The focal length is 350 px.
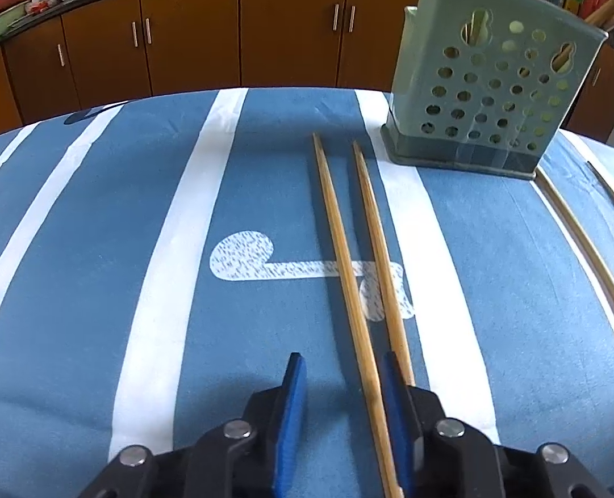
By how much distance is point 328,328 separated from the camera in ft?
0.491

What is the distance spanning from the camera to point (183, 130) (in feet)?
0.868

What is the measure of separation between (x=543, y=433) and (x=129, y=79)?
1595 mm

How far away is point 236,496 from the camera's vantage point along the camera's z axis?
60 millimetres

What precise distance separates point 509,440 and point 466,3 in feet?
0.732

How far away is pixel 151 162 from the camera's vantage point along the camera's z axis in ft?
0.769

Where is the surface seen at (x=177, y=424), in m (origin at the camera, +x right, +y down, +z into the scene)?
(-0.053, 0.067, 0.118)

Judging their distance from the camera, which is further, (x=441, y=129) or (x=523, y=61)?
(x=441, y=129)

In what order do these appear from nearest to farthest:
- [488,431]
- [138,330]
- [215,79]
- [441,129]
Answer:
[488,431], [138,330], [441,129], [215,79]

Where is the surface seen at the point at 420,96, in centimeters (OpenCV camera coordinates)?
(7.0, -9.9, 20.1)

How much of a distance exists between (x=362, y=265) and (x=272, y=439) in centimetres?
11.5

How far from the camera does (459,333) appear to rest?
14.8 cm

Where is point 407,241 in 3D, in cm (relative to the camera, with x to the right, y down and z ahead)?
(5.5, -0.5, 18.7)

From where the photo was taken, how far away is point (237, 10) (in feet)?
3.435

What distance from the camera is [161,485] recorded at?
6.1 cm

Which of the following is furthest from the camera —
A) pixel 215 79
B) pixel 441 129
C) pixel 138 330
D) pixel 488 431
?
pixel 215 79

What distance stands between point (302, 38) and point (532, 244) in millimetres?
1256

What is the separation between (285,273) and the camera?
0.170 m

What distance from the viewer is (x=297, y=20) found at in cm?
109.3

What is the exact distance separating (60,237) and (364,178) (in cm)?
20.1

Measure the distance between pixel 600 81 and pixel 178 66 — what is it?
1.920 m

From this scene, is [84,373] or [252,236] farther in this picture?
[252,236]

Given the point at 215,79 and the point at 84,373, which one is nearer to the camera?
the point at 84,373
